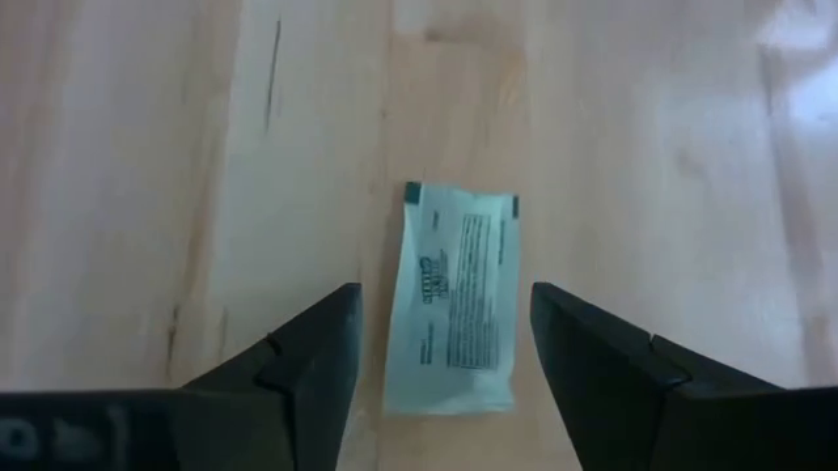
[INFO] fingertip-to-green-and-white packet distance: 0.3 in
